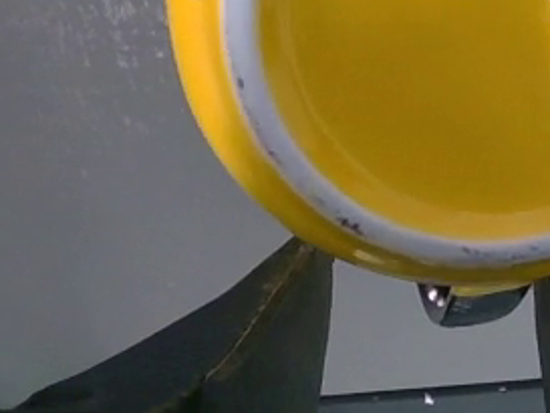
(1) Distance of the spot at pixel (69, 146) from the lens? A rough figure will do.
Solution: 9 inches
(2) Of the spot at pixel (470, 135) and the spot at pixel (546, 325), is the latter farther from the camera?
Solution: yes
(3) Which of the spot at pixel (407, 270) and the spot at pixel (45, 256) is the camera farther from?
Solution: the spot at pixel (45, 256)
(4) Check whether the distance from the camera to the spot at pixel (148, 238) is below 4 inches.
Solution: no
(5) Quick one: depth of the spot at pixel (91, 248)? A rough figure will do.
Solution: 9 inches
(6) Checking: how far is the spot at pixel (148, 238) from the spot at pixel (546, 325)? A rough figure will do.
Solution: 5 inches
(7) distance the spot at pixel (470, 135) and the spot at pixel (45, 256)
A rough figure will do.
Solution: 7 inches
